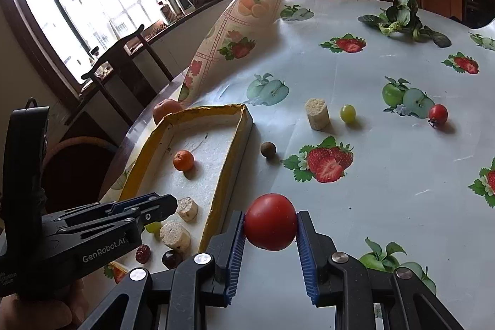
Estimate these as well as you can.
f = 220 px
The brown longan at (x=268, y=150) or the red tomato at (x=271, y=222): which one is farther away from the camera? The brown longan
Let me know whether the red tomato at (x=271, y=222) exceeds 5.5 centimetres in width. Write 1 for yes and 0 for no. 0
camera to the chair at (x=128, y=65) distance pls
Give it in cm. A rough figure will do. 96 centimetres
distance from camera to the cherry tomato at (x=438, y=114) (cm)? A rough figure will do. 23 centimetres
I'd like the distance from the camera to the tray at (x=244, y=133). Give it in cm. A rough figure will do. 33 centimetres
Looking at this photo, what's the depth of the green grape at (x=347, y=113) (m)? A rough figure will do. 0.29 metres
